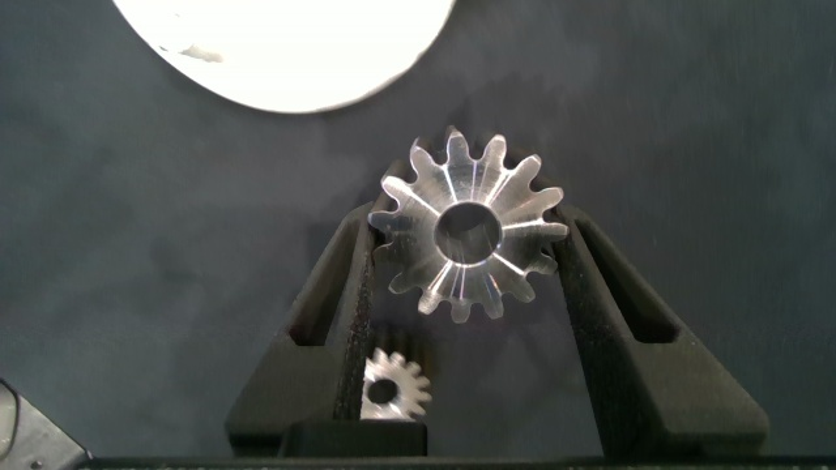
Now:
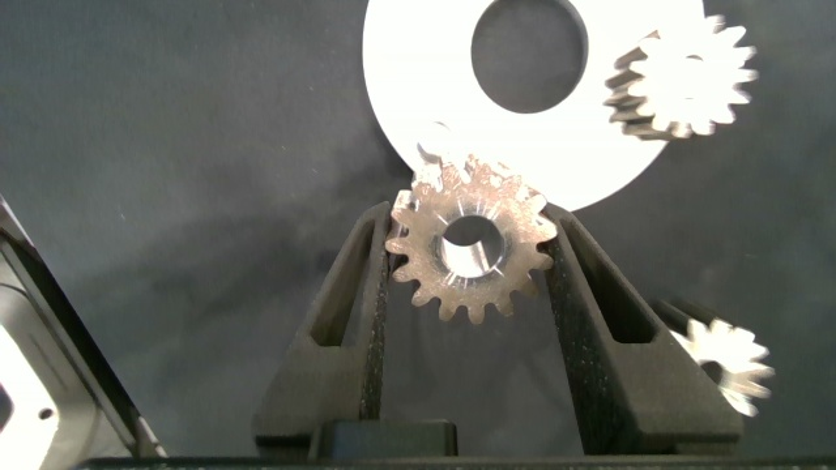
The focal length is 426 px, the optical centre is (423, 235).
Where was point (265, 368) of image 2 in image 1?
[122, 320]
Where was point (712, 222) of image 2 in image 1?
[526, 80]
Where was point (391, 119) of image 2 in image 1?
[153, 32]
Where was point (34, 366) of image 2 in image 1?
out of view
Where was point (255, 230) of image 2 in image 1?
[62, 182]
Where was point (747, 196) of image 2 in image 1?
[557, 44]
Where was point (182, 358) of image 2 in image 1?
[36, 326]
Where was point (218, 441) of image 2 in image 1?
[102, 400]
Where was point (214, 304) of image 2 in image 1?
[49, 267]
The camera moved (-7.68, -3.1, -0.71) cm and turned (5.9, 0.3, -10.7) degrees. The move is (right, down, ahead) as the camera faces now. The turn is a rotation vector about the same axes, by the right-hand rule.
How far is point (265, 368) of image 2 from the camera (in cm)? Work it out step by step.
In image 1: (122, 320)
Lens distortion: small
Corrected for the turn = (122, 320) rotated by (-5.9, -0.3, 10.7) degrees = (98, 307)
Parallax in x = 98 - 265 = -167 px
Pixels from centre = 98 - 423 = -325 px
Depth = (focal length × move right - pixels from centre × move ahead) / parallax = (426 × (-7.68) - (-325) × (-0.71)) / (-167) = (-3271.68 - 230.75) / (-167) = -3502.43 / (-167) = 21.0 cm
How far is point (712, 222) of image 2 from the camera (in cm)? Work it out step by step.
In image 1: (526, 80)
Lens distortion: small
Corrected for the turn = (526, 80) rotated by (-5.9, -0.3, 10.7) degrees = (543, 149)
Parallax in x = 543 - 712 = -169 px
Pixels from centre = 543 - 423 = 120 px
Depth = (focal length × move right - pixels from centre × move ahead) / parallax = (426 × (-7.68) - 120 × (-0.71)) / (-169) = (-3271.68 - (-85.2)) / (-169) = -3186.48 / (-169) = 18.9 cm
